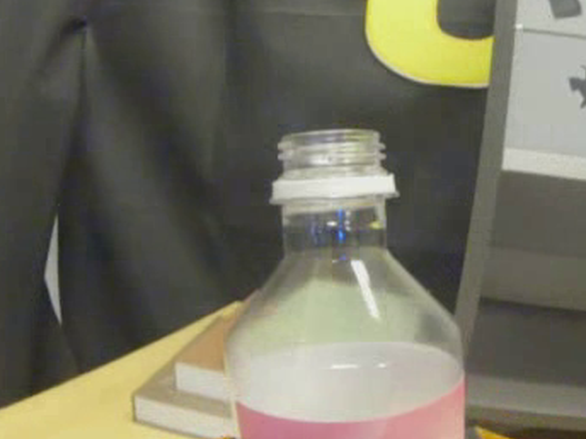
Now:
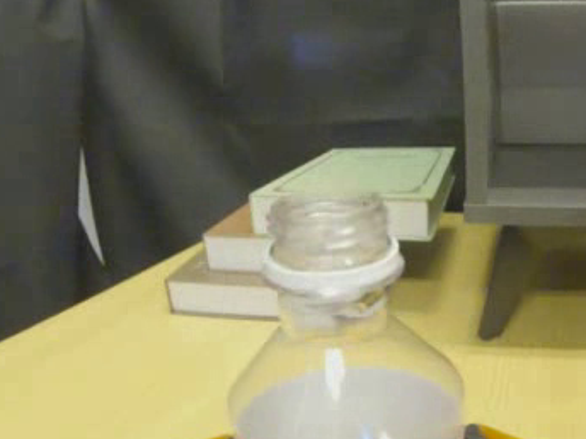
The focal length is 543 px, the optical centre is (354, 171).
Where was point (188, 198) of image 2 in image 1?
[161, 288]
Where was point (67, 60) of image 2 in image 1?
[57, 122]
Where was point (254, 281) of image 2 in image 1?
[219, 406]
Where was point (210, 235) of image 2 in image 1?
[180, 355]
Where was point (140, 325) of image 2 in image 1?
[102, 431]
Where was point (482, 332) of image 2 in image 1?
out of view
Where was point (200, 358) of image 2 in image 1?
out of view
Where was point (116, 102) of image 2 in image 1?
[98, 168]
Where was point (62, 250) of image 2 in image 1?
[22, 309]
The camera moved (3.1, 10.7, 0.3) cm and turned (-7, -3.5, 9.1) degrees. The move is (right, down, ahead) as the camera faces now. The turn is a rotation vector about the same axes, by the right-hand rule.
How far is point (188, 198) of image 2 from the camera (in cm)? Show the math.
In image 1: (161, 288)
Lens distortion: too large to triangulate
Depth ≈ 106.5 cm
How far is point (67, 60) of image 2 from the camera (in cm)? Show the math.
In image 1: (57, 122)
Lens distortion: too large to triangulate
Depth ≈ 96.8 cm
